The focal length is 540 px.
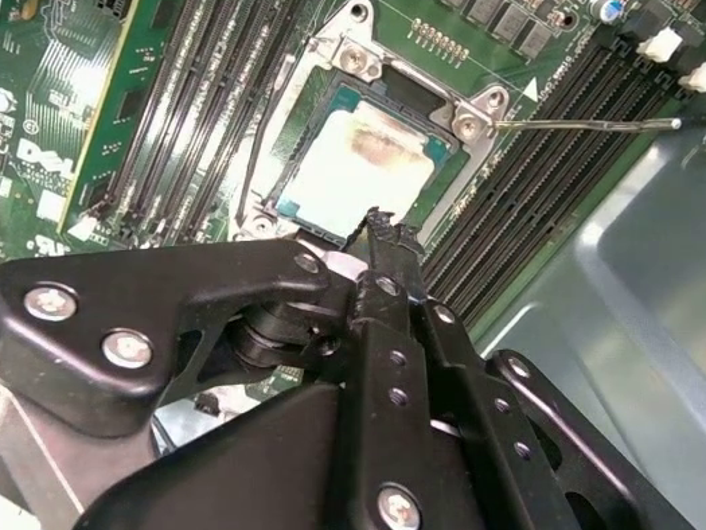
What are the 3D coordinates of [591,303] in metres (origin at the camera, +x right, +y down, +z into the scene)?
(0.089, 0.014, 0.199)

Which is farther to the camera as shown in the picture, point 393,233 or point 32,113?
point 32,113

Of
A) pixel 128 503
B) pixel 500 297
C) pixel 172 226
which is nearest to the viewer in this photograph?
pixel 128 503

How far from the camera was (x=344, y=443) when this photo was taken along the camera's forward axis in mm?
71

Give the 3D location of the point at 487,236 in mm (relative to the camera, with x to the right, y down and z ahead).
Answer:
(54, -11, 215)

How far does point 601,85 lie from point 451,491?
6.34 inches

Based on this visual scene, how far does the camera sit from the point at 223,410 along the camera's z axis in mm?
264

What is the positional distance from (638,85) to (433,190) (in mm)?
78

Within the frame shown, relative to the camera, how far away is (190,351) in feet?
0.31

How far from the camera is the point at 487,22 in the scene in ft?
0.57

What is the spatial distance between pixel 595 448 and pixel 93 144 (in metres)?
0.15

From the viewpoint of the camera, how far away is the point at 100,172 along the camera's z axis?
0.569 feet

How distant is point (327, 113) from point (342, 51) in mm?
21

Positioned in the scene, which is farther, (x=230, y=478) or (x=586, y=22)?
(x=586, y=22)

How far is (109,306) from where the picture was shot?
0.07 metres

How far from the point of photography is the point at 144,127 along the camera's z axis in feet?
0.60

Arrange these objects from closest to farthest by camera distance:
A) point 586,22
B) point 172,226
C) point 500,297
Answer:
point 586,22, point 172,226, point 500,297

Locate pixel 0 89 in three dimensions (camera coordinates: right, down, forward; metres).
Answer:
(-0.119, -0.059, 0.178)

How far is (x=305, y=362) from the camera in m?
0.11

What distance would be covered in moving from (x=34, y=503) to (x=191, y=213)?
0.15 m

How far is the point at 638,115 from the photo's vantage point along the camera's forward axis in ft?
0.63

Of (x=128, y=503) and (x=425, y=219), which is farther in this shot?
(x=425, y=219)

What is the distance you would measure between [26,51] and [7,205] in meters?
0.06
